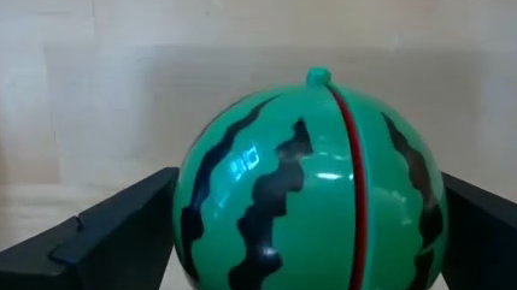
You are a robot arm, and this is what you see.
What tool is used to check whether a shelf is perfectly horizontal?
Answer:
A spirit level
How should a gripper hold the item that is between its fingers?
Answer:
Squeeze it gently from both sides around its widest part, so that it doesn't slip or get crushed.
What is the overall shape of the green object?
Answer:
Round, like a ball
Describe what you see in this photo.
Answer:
A shiny green toy watermelon with wavy black stripes sits between two black gripper fingers. A red line runs down it from a small green nub at the top. Behind it is a plain, pale surface.
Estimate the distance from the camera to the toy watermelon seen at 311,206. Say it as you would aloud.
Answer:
Seven centimetres.
